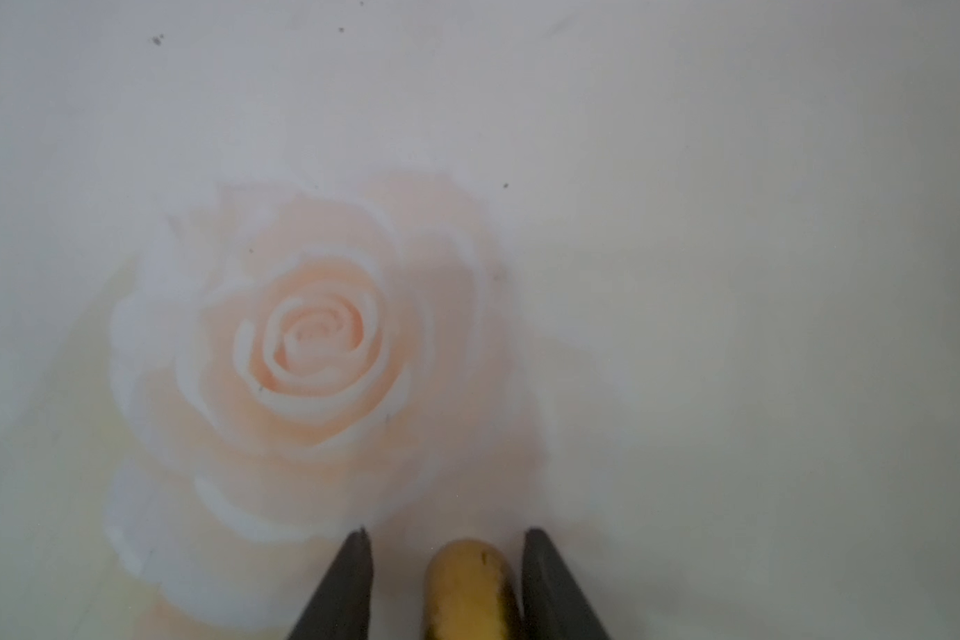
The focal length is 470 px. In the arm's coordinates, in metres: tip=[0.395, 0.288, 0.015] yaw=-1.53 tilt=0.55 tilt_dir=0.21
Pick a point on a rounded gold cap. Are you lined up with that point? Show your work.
Rounded gold cap: pixel (469, 605)
Spot straight below the gripper: (448, 550)
Error right in the image ≈ 0.005 m
Error up in the image ≈ -0.003 m
Image right, in the arm's axes = (cos(yaw), sin(yaw)) = (cos(-1.53), sin(-1.53)) = (0.041, -0.999)
Image up, in the arm's axes = (-sin(yaw), cos(yaw)) = (0.999, 0.041)
Move = error right · image right + error up · image up = 0.005 · (0.041, -0.999) + (-0.003) · (0.999, 0.041) = (-0.003, -0.005) m
New position = tip + move = (0.395, 0.288) + (-0.003, -0.005) = (0.392, 0.283) m
Length of the move = √((-0.003)² + (-0.005)²) = 0.006 m
Lined up (within 0.02 m)? 0.006 < 0.02, so yes
